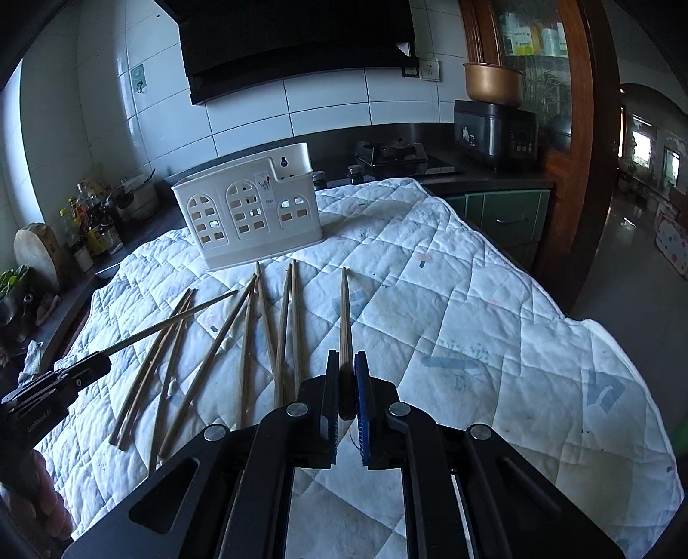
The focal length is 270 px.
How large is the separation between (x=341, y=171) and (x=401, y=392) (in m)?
0.751

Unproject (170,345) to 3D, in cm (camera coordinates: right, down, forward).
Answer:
(-20.1, 6.1, 25.7)

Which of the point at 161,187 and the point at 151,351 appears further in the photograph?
the point at 161,187

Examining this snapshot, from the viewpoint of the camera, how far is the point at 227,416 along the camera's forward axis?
0.617 feet

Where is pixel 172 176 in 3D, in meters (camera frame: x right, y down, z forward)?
(-0.731, -0.500, 0.885)

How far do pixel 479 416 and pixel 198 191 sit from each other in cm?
38.9

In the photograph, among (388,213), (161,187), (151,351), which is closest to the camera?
(151,351)

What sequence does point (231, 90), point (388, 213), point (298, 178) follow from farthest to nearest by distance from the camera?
1. point (231, 90)
2. point (388, 213)
3. point (298, 178)

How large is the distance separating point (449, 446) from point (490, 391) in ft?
0.466

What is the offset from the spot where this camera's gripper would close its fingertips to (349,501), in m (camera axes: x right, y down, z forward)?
(0.003, 0.097, 0.002)

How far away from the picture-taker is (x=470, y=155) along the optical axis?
2.531 ft

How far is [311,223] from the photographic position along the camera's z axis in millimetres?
366

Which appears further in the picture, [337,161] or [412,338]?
[337,161]

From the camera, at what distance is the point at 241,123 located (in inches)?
33.55

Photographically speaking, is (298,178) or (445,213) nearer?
(298,178)

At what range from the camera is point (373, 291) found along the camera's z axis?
0.939ft

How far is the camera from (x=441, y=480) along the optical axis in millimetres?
47

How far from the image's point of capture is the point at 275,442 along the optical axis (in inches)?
2.45

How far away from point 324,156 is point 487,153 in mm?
636

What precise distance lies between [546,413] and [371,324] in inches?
7.07

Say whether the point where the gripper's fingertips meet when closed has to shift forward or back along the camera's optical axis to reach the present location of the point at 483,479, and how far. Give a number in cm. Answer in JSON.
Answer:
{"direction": "back", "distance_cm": 8.3}

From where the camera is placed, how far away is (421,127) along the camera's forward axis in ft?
3.140

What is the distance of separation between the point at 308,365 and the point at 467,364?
0.448ft

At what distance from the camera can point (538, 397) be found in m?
0.155

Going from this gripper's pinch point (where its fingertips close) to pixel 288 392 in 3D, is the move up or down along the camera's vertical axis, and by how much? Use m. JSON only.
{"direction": "down", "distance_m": 0.045}

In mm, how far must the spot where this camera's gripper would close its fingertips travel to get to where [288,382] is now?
103

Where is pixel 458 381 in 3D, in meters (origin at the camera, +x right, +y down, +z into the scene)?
(0.092, 0.070, 0.188)
